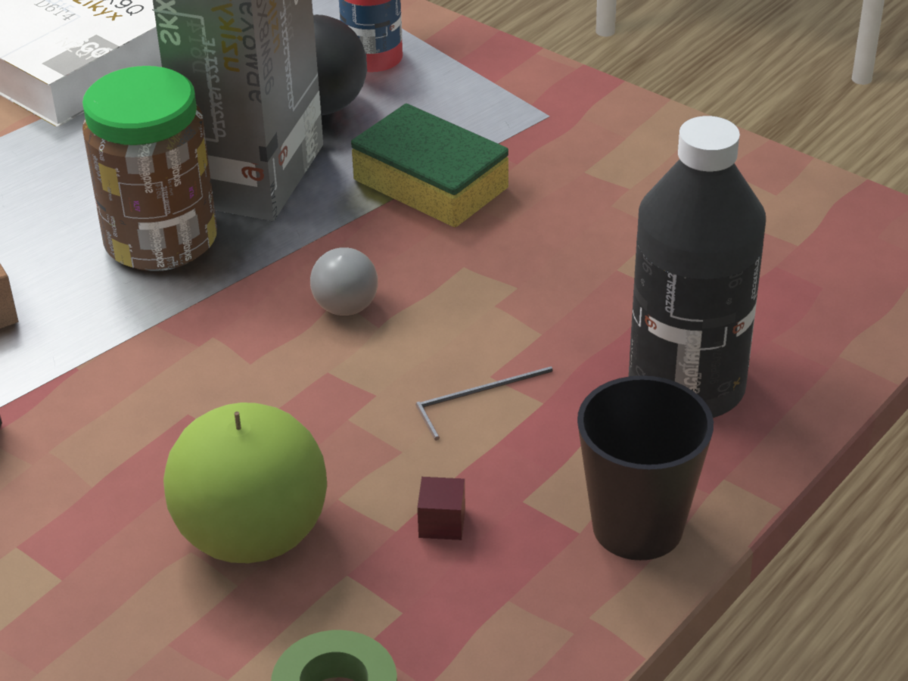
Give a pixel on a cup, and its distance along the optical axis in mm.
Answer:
[642, 435], 929 mm

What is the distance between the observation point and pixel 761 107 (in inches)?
98.92

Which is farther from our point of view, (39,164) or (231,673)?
(39,164)

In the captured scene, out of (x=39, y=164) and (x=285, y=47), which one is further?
(x=39, y=164)

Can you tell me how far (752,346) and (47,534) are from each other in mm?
408

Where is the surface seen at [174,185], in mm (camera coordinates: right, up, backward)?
(-164, 91, -1061)

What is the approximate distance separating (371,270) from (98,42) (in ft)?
1.033

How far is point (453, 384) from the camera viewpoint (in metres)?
1.022

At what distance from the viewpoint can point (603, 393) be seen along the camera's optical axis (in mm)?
907

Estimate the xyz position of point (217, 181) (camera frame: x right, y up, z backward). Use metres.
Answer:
(-0.148, 0.099, -1.131)

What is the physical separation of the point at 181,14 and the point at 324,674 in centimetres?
41.1

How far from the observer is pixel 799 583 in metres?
1.854

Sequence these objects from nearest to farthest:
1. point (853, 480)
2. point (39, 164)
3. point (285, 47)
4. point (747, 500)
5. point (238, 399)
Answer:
point (747, 500)
point (238, 399)
point (285, 47)
point (39, 164)
point (853, 480)

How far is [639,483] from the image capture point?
87.1 cm

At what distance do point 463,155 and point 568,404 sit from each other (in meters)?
0.206

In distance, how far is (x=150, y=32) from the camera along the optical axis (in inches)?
49.36

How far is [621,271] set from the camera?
109.6 centimetres

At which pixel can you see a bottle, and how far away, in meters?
(698, 268), 0.926 meters

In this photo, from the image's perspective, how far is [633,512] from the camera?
0.889m
